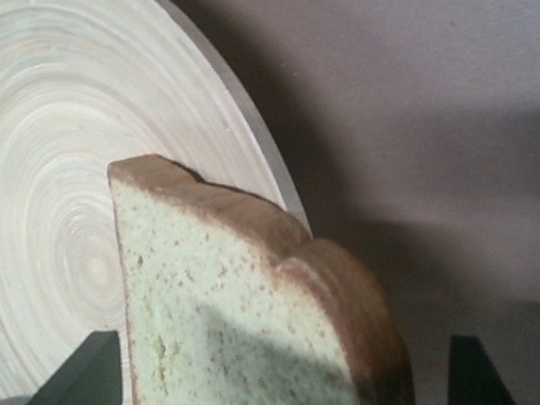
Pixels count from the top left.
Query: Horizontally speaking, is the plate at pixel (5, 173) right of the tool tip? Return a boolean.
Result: False
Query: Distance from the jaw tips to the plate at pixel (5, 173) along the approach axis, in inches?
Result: The plate at pixel (5, 173) lies ahead of the gripper tips, along the gripper axis, by 5.5 in.
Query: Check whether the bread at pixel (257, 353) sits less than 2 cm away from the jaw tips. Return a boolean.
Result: True
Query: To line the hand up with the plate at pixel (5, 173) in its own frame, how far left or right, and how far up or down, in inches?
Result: The sideways and vertical offset from the gripper's axis to the plate at pixel (5, 173) is 6.3 in left and 1.2 in up.
